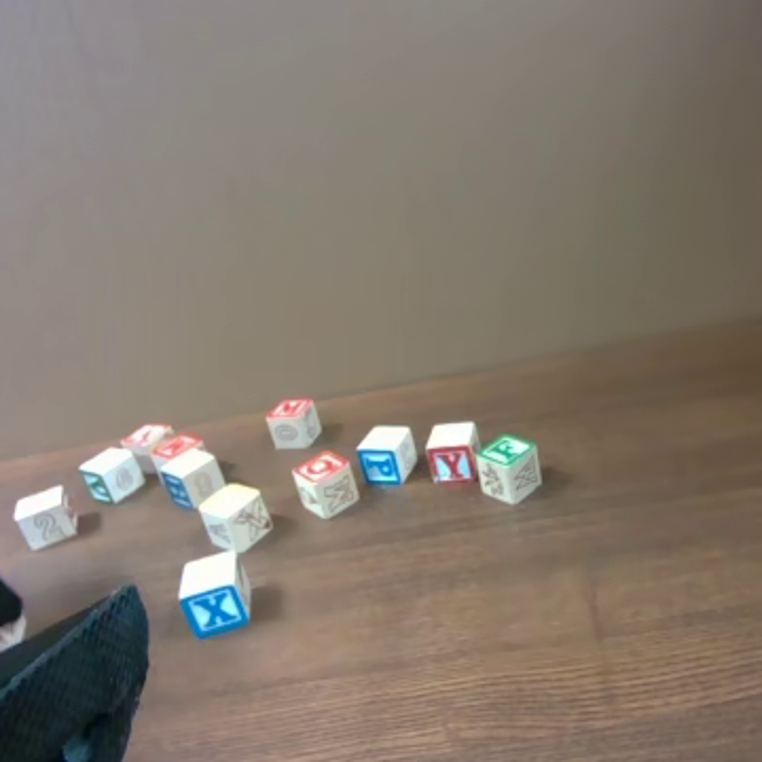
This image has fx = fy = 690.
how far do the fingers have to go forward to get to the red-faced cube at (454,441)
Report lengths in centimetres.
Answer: 33.2 cm from the fingertips.
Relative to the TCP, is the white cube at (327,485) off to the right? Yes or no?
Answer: No.
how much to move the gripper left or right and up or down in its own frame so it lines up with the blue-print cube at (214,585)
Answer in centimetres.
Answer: It's 14.2 cm left and 18.1 cm down.
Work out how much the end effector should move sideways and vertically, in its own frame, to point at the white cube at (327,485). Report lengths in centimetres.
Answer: Go 10.2 cm left and 18.1 cm down.
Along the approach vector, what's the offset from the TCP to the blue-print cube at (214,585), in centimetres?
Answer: About 21.4 cm along the axis.
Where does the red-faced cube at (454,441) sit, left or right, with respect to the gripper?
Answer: Left, as far as I can tell.
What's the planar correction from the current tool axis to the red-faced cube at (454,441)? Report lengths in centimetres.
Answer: Move 1.9 cm left and 15.9 cm down.
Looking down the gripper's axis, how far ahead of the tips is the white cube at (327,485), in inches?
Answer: 12.2 in along the approach axis.
